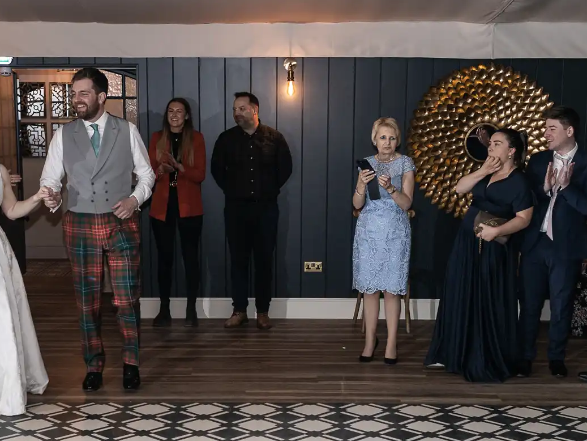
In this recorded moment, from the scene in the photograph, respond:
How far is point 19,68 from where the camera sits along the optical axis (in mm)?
7343

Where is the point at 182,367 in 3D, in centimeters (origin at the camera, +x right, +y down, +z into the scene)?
(-70, 93, 587)

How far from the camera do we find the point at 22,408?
15.8 feet

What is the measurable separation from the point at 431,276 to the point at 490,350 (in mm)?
1820

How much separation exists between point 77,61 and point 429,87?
2705 mm

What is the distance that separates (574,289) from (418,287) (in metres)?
1.71

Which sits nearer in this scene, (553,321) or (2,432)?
(2,432)

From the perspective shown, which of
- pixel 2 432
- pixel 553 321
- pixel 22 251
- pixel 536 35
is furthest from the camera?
pixel 22 251

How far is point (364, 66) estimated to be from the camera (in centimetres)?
735

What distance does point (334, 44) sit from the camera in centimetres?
710

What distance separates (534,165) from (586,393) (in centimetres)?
140

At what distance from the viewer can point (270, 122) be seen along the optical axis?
7.33 m

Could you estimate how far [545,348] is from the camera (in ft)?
21.6

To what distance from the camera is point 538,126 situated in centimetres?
735

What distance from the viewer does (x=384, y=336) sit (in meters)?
6.66

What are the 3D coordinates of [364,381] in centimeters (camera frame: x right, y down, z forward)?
(43, 96, 561)

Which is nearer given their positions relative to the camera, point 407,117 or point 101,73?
point 101,73

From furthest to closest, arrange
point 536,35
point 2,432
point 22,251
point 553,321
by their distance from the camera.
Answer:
point 22,251
point 536,35
point 553,321
point 2,432

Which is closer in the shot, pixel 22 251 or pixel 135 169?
pixel 135 169

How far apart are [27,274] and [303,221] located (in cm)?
327

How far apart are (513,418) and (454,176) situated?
8.78 feet

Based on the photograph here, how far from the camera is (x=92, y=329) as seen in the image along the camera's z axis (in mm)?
5240

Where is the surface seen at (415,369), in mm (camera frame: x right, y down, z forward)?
(761, 934, 5897)
